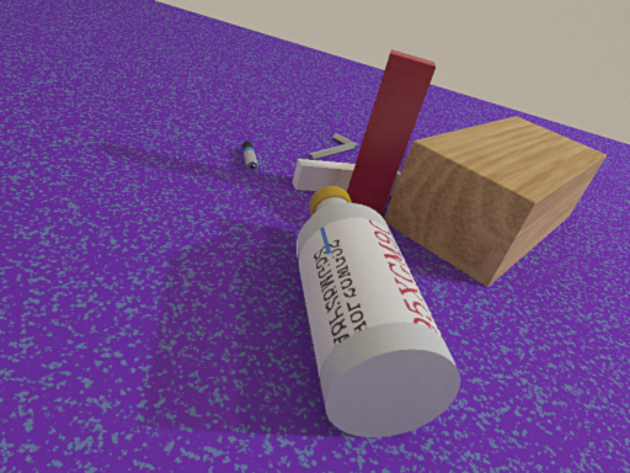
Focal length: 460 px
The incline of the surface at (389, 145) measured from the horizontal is 90°.
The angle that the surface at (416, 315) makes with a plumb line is 75°.
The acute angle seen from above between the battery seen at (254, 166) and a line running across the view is 77°.
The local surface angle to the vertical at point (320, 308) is 16°.
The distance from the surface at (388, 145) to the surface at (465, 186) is 7.1 centimetres.
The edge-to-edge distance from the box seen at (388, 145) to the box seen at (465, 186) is 0.6 centimetres.
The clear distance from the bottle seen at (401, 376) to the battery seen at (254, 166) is 10.1 centimetres.
